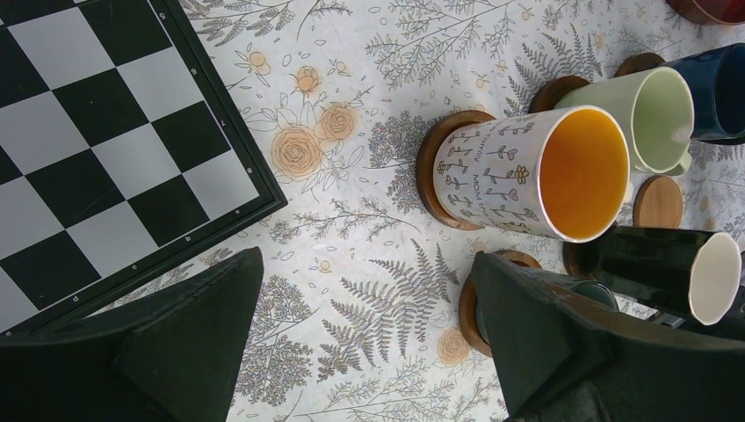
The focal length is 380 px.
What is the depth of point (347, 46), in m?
0.299
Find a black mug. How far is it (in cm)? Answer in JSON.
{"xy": [671, 267], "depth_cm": 32.9}
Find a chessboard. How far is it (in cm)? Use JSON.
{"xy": [135, 175], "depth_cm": 23.1}
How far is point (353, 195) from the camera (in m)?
0.313
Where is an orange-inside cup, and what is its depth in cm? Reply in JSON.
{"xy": [582, 176], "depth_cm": 27.6}
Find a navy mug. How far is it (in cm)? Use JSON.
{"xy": [712, 69], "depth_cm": 34.7}
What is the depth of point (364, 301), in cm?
32.6
